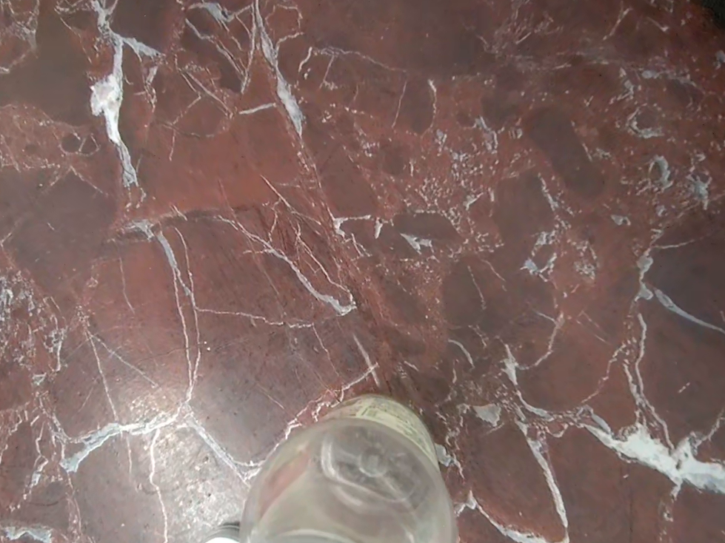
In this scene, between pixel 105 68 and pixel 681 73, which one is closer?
pixel 681 73

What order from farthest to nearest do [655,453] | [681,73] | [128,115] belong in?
[128,115], [681,73], [655,453]

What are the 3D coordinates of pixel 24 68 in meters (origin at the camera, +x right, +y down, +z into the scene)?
(-0.214, -0.118, 0.316)

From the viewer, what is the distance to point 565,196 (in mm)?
274

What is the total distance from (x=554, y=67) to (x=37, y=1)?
31.6 centimetres

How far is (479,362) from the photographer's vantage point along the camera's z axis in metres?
0.263

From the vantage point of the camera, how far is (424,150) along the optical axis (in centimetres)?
28.5

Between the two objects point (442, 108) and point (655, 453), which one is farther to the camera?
point (442, 108)

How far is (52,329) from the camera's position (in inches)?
11.27

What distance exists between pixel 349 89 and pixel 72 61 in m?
0.175

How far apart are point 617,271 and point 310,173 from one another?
170mm

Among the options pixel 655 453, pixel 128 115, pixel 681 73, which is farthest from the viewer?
pixel 128 115

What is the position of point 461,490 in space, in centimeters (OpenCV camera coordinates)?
(5.1, 10.7, 25.3)

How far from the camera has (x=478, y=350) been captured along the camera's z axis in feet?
0.868

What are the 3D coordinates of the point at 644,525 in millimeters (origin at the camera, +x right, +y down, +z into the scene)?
(139, 118, 244)

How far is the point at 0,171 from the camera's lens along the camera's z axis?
1.004ft

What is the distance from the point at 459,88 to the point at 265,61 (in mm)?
112

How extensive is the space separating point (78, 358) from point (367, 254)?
0.179m

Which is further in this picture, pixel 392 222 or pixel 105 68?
pixel 105 68

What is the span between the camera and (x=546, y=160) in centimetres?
27.8

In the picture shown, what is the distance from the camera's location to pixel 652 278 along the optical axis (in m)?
0.264

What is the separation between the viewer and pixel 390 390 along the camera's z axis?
26.5 cm

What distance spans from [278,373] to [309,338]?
0.083 ft
